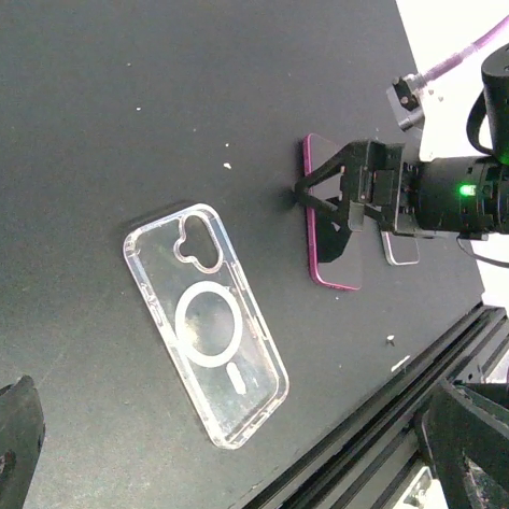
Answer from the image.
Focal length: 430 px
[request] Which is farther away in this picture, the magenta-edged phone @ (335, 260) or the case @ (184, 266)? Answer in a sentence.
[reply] Depth comparison of the magenta-edged phone @ (335, 260) and the case @ (184, 266): the farther is the magenta-edged phone.
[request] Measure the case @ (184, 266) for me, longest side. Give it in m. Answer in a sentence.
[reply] Based on the photo, the length of the case @ (184, 266) is estimated at 0.154 metres.
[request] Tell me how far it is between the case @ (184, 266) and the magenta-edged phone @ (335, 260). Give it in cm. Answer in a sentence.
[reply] The case @ (184, 266) and the magenta-edged phone @ (335, 260) sit about 17.2 centimetres from each other.
